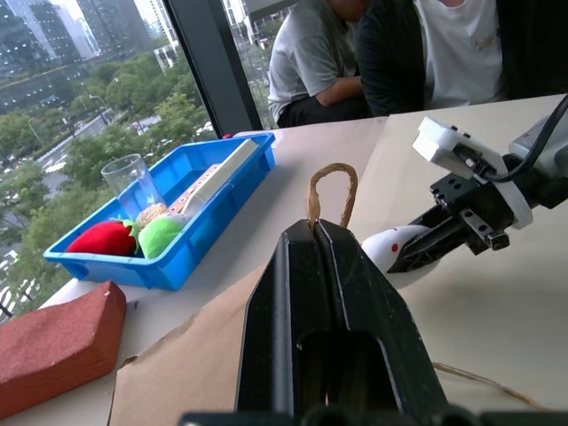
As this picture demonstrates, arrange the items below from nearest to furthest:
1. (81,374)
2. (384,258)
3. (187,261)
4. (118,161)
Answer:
1. (384,258)
2. (81,374)
3. (187,261)
4. (118,161)

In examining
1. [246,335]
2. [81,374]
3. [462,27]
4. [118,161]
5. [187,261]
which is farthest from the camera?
[462,27]

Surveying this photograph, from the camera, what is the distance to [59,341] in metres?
0.358

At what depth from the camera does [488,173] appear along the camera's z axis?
235 mm

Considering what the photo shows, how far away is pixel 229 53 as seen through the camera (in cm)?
122.5

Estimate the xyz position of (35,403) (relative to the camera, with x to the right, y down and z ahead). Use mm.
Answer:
(-245, 188, 351)

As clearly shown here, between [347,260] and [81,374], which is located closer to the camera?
[347,260]

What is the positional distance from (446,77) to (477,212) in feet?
2.356

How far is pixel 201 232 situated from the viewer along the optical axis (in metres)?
0.468

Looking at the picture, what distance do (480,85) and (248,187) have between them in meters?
0.654

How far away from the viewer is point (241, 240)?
48.3 cm

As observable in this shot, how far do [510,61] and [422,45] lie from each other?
0.198m

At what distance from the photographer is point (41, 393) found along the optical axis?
34.6cm

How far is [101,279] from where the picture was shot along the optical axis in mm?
479

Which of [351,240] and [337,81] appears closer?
[351,240]

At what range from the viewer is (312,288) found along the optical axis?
65 millimetres

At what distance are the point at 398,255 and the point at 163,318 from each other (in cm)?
27.4

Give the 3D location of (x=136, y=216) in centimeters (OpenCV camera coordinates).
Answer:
(-22.4, -0.1, 54.4)

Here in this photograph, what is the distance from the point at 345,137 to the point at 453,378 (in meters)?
0.516

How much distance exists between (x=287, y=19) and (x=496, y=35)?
61.2 centimetres

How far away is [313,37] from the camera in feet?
3.572

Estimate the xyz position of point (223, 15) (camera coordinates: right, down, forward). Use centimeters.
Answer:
(-19.7, -68.5, 118.5)

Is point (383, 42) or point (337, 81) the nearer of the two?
point (383, 42)
